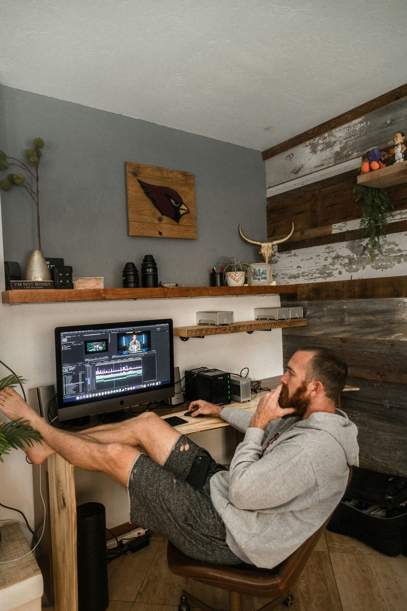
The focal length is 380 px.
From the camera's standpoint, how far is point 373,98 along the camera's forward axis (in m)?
2.45

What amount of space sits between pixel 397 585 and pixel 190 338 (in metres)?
1.71

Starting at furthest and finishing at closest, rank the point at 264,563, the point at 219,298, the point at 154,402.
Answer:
the point at 219,298, the point at 154,402, the point at 264,563

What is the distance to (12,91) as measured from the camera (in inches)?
82.7

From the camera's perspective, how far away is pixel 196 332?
7.73 ft

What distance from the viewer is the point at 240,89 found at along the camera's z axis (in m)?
2.24

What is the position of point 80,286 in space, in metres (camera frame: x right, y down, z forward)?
(-0.66, -0.10, 2.05)

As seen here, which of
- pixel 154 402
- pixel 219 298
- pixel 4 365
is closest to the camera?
pixel 4 365

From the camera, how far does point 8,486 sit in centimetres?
194

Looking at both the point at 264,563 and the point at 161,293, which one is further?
the point at 161,293

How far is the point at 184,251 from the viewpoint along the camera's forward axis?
9.01 feet

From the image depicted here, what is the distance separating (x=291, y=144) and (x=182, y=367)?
191cm

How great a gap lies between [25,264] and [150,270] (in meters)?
0.70

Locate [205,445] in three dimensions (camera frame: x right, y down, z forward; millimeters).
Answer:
(14, 991, 2709)

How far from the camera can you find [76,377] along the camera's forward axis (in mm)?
1937

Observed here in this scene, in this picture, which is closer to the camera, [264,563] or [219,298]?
[264,563]

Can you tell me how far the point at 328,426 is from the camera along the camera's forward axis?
53.7 inches

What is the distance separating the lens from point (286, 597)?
173cm

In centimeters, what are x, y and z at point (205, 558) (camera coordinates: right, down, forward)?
(1, 89, 135)

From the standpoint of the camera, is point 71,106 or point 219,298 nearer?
point 71,106

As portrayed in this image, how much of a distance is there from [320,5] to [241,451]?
1876 mm

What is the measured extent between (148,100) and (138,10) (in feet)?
2.37

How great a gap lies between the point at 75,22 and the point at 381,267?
2.15 metres
